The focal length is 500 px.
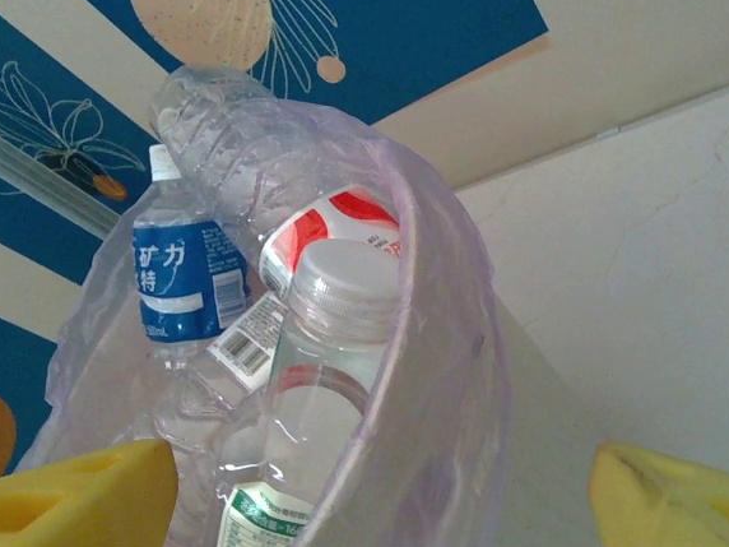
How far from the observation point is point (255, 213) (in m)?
0.223

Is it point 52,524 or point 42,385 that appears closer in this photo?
point 52,524

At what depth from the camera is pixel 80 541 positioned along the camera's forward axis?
66mm

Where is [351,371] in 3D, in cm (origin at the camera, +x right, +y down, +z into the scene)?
(-0.4, 3.3, 16.6)

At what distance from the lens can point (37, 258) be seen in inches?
33.67

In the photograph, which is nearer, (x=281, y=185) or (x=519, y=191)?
(x=281, y=185)

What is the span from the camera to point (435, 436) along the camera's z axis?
149 millimetres

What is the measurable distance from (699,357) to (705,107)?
26.8 centimetres

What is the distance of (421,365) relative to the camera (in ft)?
0.478

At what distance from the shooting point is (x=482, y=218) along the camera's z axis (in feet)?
1.990

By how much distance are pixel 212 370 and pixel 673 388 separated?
1.078 feet

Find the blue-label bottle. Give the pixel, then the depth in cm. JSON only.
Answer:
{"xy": [182, 279], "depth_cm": 28.1}

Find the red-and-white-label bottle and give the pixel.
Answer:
(335, 235)

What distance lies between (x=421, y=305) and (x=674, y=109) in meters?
0.509

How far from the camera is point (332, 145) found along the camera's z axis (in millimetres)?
227

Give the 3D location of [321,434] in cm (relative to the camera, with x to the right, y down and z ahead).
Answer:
(-1.5, 5.5, 17.1)

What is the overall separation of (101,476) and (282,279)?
0.142 metres

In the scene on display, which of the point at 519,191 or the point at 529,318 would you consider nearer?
the point at 529,318

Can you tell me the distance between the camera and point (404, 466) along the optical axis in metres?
0.142
